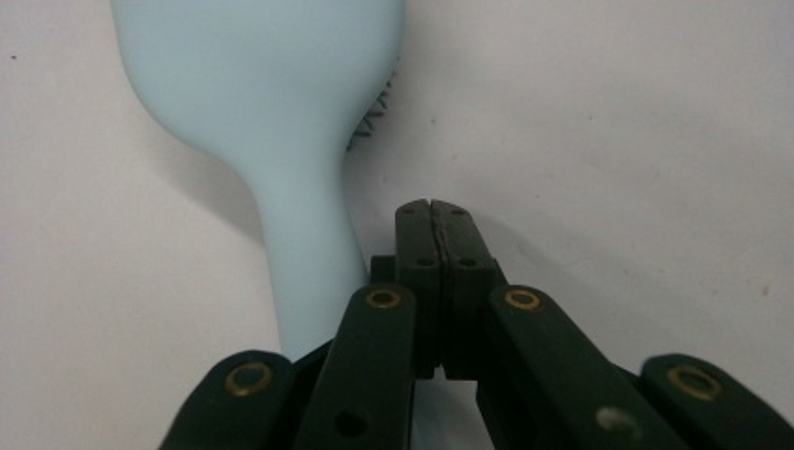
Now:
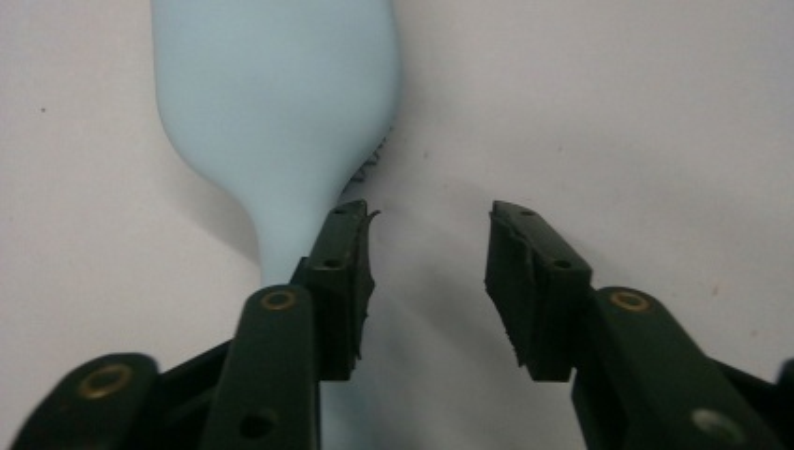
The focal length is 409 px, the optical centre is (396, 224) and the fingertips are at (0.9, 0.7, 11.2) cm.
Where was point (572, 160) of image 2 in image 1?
[602, 130]
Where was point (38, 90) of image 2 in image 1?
[8, 35]
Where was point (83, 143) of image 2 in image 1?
[57, 96]
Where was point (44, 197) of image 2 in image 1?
[15, 155]
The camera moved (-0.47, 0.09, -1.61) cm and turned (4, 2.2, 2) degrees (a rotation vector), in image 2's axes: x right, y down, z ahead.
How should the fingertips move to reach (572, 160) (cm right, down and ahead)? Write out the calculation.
In image 1: (602, 130)
Lens distortion: small
Without the rotation = (602, 130) rotated by (-4, -2.2, -2) degrees = (577, 154)
Shift in y = 154 - 160 = -6 px, too small to triangulate
Depth ~ 13.8 cm
Right of the camera = (x - centre x) * depth / focal length = (572 - 396) * 13.8 / 409 = 5.9 cm
Down from the camera = (y - centre y) * depth / focal length = (160 - 224) * 13.8 / 409 = -2.2 cm
Offset = (right, down, depth) - fingertips = (5.9, -2.2, 13.8) - (0.9, 0.7, 11.2) = (5.0, -2.9, 2.6) cm
Between the fingers? no
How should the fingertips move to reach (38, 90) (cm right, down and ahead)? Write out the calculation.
In image 1: (8, 35)
Lens distortion: small
Without the rotation = (8, 35) rotated by (-4, -2.2, -2) degrees = (-17, 76)
Shift in x = -17 - 38 = -55 px
Pixels from centre = -17 - 396 = -413 px
Depth = (focal length * move right - pixels from centre * move ahead) / shift = (409 * (-0.47) - (-413) * (-1.61)) / (-55) = (-192.23 - 664.93) / (-55) = -857.16 / (-55) = 15.6 cm
Right of the camera ~ -13.8 cm
Down from the camera ~ -5.2 cm
Offset = (right, down, depth) - fingertips = (-13.8, -5.2, 15.6) - (0.9, 0.7, 11.2) = (-14.7, -5.9, 4.4) cm
Between the fingers? no
